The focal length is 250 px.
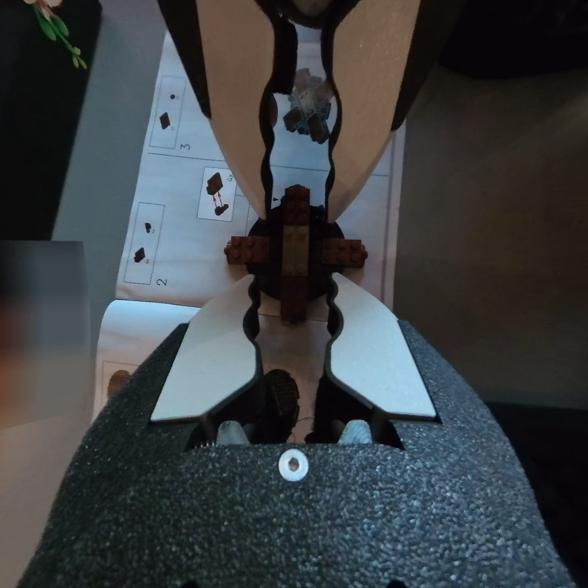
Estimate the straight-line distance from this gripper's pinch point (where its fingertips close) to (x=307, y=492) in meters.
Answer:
0.108

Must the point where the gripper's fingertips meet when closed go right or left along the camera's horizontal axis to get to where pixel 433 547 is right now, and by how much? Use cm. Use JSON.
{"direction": "right", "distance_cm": 2.2}

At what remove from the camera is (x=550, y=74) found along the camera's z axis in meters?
0.172

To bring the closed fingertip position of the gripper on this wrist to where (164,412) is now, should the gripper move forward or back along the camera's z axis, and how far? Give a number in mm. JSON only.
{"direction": "back", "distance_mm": 80}

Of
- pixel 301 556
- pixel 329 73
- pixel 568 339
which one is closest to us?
pixel 301 556

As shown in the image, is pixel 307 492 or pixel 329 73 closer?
pixel 307 492

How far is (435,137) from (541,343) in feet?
0.491

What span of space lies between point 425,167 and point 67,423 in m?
0.281

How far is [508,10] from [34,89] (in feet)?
0.967

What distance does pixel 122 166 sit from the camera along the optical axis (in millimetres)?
169

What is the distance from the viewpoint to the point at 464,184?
0.165 m

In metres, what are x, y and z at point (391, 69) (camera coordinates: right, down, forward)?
(0.035, -0.080, 0.088)

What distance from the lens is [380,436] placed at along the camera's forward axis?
0.065 meters

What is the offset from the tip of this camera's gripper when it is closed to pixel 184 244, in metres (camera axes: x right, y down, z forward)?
(-0.072, -0.024, 0.018)

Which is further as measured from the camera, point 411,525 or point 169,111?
point 169,111

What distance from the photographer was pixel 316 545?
4.0 cm

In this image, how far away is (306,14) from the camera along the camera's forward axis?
0.103 meters

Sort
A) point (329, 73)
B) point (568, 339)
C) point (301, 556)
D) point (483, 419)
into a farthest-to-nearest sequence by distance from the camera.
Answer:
point (568, 339)
point (329, 73)
point (483, 419)
point (301, 556)

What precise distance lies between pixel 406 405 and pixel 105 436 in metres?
0.074

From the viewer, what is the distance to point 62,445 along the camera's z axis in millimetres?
149

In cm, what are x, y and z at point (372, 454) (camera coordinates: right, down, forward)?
(1.6, 3.3, 5.1)

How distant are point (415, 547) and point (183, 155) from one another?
21.0cm

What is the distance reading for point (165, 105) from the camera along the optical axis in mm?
173

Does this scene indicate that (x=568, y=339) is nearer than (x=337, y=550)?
No

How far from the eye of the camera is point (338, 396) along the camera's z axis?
0.232 ft

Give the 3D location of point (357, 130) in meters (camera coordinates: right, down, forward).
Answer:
(0.027, -0.068, 0.103)

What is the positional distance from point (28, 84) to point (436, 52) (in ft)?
0.686
